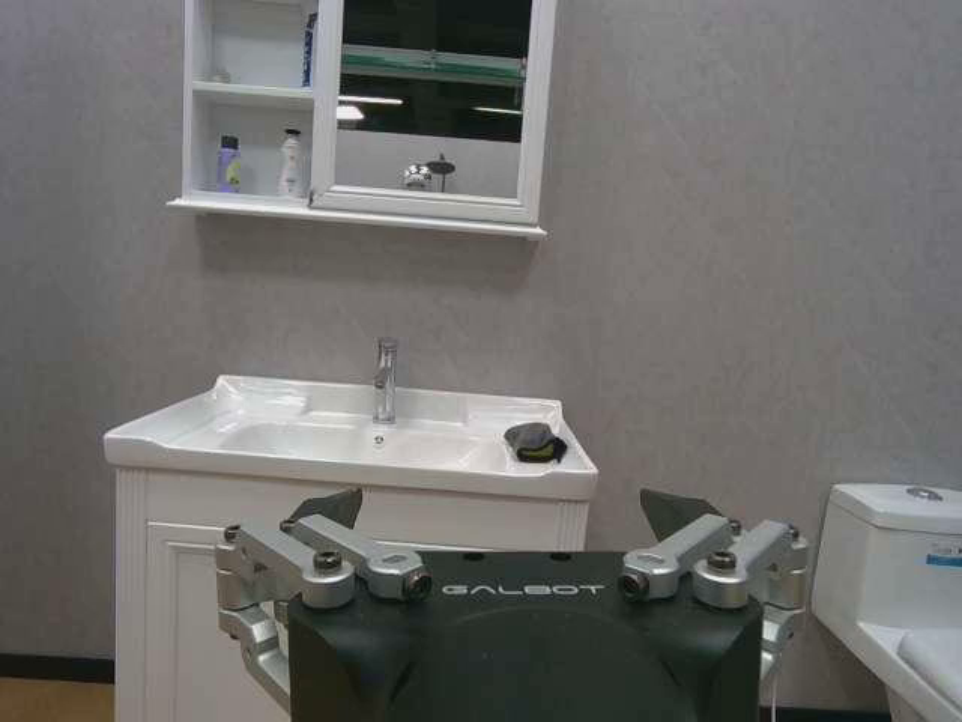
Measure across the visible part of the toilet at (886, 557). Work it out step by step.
True size ≈ 44.3 cm
Opposite edges: (886, 485), (886, 691)
Apparent size = 691 − 485 = 206 px
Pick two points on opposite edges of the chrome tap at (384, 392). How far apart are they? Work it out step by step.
True size ≈ 19.5 cm
Opposite edges: (383, 423), (386, 338)
Apparent size = √((386 − 383)² + (423 − 338)²) = 85 px
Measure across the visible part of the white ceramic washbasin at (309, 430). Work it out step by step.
True size ≈ 78.8 cm
Opposite edges: (141, 418), (584, 452)
Apparent size = √((584 − 141)² + (452 − 418)²) = 444 px
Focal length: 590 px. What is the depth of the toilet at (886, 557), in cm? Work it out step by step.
Distance from the camera = focal length × true size / apparent size = 590 × 44.3 / 206 = 126.9 cm
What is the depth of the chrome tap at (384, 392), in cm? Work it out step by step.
Distance from the camera = focal length × true size / apparent size = 590 × 19.5 / 85 = 135.4 cm
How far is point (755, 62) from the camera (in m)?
1.304
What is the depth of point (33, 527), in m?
1.437
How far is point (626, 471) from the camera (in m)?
1.425
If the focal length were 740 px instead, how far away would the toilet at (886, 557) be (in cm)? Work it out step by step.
Distance from the camera = focal length × true size / apparent size = 740 × 44.3 / 206 = 159.1 cm
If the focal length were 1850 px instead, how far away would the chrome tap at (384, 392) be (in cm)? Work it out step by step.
Distance from the camera = focal length × true size / apparent size = 1850 × 19.5 / 85 = 424.4 cm
